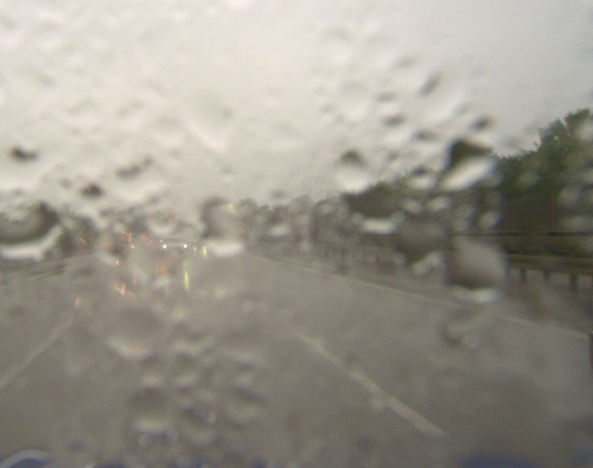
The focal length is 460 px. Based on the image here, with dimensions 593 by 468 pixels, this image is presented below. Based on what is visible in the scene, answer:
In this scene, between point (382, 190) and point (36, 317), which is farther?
point (382, 190)

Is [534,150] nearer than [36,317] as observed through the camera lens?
No

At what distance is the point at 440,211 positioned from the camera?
5521 centimetres

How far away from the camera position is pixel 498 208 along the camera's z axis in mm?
46470

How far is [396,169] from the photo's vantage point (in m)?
75.2

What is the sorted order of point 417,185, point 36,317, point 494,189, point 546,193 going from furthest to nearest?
point 417,185 > point 494,189 > point 546,193 > point 36,317

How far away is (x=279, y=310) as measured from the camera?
32.8 ft

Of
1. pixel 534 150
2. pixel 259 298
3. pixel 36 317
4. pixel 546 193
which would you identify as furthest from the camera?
pixel 534 150

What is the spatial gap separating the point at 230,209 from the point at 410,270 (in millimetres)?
15951

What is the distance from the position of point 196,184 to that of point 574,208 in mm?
40530

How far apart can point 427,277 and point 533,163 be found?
1301 inches

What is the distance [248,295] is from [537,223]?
115 ft

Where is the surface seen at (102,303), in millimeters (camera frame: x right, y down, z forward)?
(-4740, 1712, 10479)

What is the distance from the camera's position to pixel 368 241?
826 inches

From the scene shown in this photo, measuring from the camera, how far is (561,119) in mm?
42874

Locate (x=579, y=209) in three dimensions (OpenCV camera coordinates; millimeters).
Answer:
(18253, -1600, 38874)

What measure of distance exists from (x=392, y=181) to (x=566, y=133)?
2747cm

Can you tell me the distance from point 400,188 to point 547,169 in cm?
2270

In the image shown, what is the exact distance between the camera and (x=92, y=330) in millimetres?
7652

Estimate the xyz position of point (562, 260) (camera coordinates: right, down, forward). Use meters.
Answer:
(2.19, 0.25, 4.91)

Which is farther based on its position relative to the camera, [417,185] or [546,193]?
[417,185]

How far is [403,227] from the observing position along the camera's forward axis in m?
62.4

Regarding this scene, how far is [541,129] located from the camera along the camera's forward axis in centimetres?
4256
